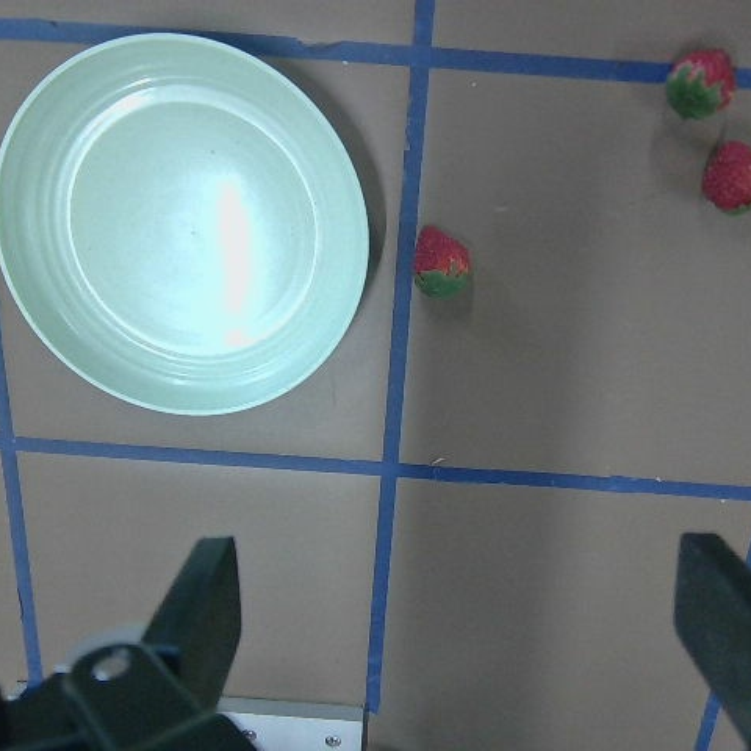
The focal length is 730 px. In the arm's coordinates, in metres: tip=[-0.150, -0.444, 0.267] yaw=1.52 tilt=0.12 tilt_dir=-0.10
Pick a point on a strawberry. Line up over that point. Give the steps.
Strawberry: at (701, 77)
Going straight down, the gripper lands at: (437, 298)
Error right in the image ~ 0.126 m
Error up in the image ~ 0.107 m
Image right, in the arm's axes = (cos(yaw), sin(yaw)) = (cos(1.52), sin(1.52)) = (0.051, 0.999)
Image up, in the arm's axes = (-sin(yaw), cos(yaw)) = (-0.999, 0.051)
Move = error right * image right + error up * image up = 0.126 * (0.051, 0.999) + 0.107 * (-0.999, 0.051) = (-0.100, 0.131) m
Target = tip + move = (-0.150, -0.444) + (-0.100, 0.131) = (-0.250, -0.313) m
Distance to move = sqrt((-0.100)**2 + 0.131**2) = 0.165 m
Lined up before moving (within 0.02 m)? 0.165 >= 0.02, so no
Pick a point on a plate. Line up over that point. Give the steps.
Plate: at (180, 215)
Going straight down, the gripper lands at: (437, 298)
Error right in the image ~ -0.138 m
Error up in the image ~ 0.045 m
Image right, in the arm's axes = (cos(yaw), sin(yaw)) = (cos(1.52), sin(1.52)) = (0.051, 0.999)
Image up, in the arm's axes = (-sin(yaw), cos(yaw)) = (-0.999, 0.051)
Move = error right * image right + error up * image up = -0.138 * (0.051, 0.999) + 0.045 * (-0.999, 0.051) = (-0.052, -0.136) m
Target = tip + move = (-0.150, -0.444) + (-0.052, -0.136) = (-0.202, -0.580) m
Distance to move = sqrt((-0.052)**2 + (-0.136)**2) = 0.146 m
Lined up before moving (within 0.02 m)? 0.146 >= 0.02, so no
